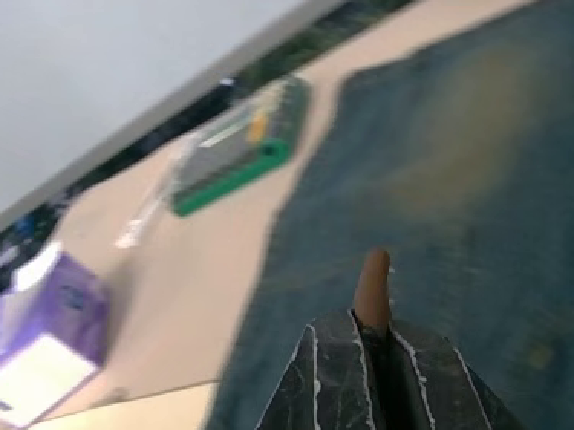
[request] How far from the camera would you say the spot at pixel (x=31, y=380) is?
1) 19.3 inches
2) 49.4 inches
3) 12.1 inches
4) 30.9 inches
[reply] 1
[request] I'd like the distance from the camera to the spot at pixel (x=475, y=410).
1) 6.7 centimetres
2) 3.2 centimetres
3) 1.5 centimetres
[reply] 1
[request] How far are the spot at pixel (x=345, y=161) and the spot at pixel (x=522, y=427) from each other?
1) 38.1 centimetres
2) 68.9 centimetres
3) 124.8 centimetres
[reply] 1
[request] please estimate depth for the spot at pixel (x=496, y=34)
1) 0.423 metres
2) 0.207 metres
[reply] 1
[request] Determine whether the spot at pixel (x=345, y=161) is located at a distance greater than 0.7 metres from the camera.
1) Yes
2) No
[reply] 2
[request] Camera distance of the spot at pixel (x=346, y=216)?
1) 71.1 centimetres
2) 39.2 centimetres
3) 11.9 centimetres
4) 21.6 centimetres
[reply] 2
